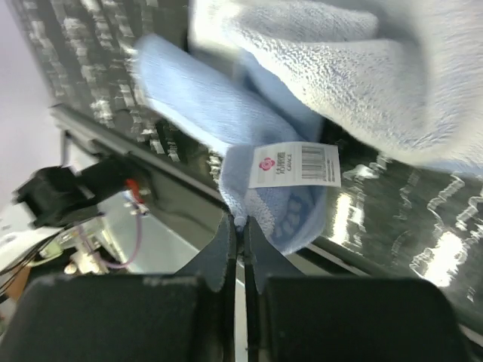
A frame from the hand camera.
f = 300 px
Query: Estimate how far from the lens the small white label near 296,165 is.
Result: 6.6 in
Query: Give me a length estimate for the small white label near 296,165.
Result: 2.0 in
